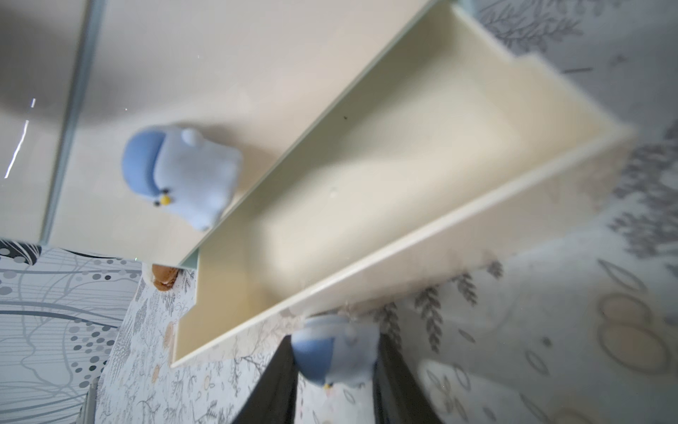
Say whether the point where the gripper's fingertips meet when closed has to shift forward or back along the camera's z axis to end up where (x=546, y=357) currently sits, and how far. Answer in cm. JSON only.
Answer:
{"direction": "back", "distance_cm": 2.8}

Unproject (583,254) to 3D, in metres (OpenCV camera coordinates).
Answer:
(0.071, 0.011, 0.068)

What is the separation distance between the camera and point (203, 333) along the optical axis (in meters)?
0.13

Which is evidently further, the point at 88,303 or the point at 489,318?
the point at 88,303

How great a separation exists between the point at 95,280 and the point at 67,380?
0.20 meters

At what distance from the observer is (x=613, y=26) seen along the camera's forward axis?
3.11 inches

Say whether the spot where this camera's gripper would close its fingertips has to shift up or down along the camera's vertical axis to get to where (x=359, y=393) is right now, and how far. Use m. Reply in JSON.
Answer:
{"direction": "down", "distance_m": 0.022}

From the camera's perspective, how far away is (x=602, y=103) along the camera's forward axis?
75 mm

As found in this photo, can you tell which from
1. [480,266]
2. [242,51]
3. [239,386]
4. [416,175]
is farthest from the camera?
[239,386]

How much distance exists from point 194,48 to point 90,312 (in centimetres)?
72.5

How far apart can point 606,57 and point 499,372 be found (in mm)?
101

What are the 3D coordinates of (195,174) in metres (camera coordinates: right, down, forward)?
(-0.040, -0.010, 0.067)

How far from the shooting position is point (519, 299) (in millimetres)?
75

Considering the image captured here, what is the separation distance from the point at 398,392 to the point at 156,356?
349 millimetres

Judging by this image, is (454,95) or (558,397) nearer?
(558,397)

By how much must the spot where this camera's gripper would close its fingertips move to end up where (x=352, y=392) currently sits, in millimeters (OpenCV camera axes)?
(7, 23, 9)

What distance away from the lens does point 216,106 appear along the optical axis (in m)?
0.07

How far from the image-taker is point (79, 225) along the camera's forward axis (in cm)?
9.9

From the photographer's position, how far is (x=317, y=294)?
0.251 ft

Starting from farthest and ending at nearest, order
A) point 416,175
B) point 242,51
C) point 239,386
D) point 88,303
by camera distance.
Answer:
point 88,303, point 239,386, point 416,175, point 242,51

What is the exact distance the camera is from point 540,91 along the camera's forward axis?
0.07 m

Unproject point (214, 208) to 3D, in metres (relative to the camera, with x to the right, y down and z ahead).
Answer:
(-0.037, -0.001, 0.072)

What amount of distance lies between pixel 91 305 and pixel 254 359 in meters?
0.61

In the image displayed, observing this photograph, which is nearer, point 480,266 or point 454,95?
point 480,266

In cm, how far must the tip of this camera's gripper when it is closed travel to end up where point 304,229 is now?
7.1

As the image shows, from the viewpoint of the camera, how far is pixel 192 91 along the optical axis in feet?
0.21
